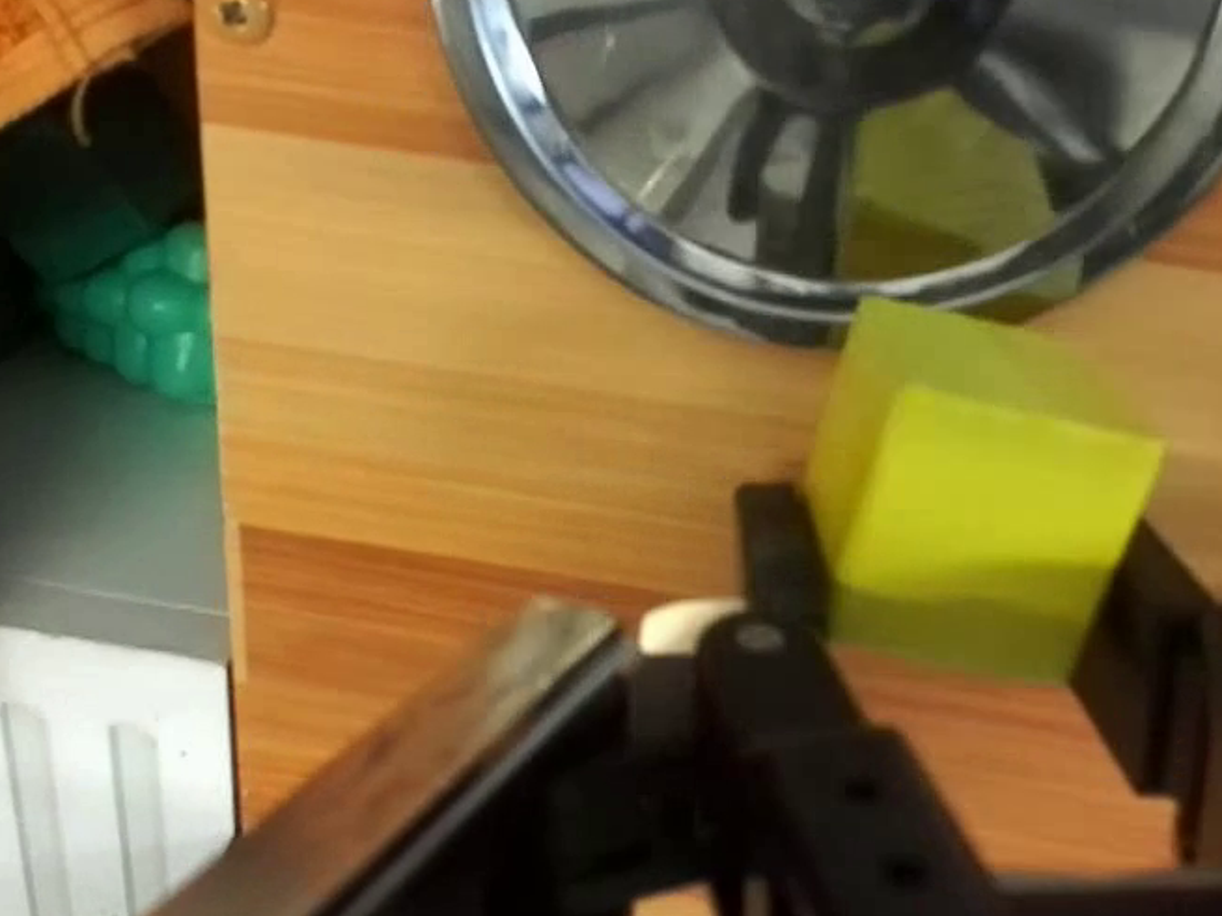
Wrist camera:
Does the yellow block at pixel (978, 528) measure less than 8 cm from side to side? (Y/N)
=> Y
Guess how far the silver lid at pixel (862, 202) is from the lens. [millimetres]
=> It's about 169 mm away.
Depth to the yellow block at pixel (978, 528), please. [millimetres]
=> Estimated at 146 mm.
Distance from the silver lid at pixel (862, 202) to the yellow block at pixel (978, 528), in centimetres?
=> Somewhere around 5 cm.
